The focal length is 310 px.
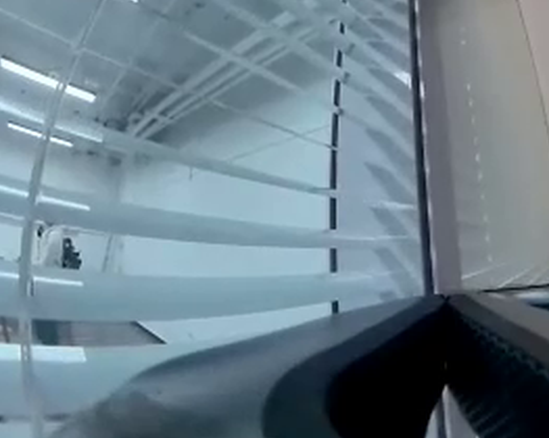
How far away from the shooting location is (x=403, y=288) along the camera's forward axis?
0.16 metres

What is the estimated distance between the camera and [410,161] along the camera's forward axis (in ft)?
0.53

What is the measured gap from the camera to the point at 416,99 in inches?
6.30

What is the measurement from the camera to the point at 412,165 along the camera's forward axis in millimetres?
160

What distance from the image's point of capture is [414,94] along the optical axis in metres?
0.16

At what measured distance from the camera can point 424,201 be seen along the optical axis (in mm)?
154

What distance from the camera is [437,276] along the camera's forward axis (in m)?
0.15
